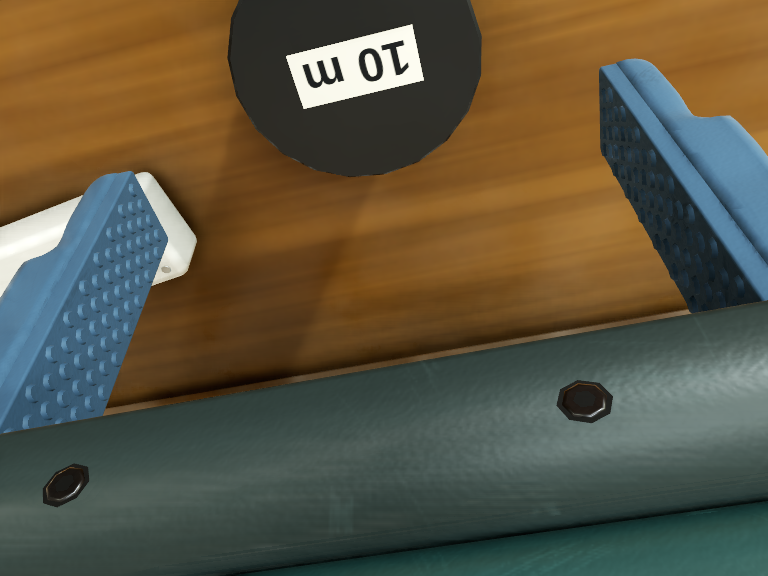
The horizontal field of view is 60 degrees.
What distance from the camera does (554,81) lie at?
0.834 ft

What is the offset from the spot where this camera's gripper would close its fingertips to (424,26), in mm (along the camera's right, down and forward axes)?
(15, -43, 33)

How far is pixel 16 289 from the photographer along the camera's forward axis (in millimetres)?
120

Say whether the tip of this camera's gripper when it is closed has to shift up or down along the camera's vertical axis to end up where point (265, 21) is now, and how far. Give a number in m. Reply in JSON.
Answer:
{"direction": "up", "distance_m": 0.043}

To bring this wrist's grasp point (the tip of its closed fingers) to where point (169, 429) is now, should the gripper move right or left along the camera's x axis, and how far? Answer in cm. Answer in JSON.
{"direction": "left", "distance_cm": 1.8}

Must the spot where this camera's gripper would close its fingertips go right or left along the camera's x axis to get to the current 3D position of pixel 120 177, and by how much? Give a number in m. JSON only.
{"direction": "left", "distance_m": 0.054}

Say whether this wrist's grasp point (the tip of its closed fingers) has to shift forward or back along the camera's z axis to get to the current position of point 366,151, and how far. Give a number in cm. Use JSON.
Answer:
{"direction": "forward", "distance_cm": 5.7}

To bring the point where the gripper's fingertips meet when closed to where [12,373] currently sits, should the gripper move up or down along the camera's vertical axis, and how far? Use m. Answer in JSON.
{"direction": "down", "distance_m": 0.042}

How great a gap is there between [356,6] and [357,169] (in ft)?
0.162

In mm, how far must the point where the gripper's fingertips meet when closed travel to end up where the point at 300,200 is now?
139

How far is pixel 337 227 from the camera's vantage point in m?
0.295

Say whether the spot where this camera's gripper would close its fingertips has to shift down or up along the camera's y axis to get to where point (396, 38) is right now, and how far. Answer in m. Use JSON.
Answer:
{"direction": "up", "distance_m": 0.040}

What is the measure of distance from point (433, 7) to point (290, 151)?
0.196ft

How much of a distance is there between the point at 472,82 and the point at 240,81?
6.6 cm

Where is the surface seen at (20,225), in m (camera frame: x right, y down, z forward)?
(-0.151, -0.026, 0.279)

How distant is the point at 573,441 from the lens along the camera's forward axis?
0.057 m

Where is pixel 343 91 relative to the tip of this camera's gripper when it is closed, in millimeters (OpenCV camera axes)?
(-8, -28, 44)

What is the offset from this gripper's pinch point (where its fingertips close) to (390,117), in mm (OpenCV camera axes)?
(6, -22, 50)

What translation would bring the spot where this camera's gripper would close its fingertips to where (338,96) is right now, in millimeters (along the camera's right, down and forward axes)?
(-9, -27, 45)

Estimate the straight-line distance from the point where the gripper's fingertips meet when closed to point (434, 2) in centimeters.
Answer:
5.8
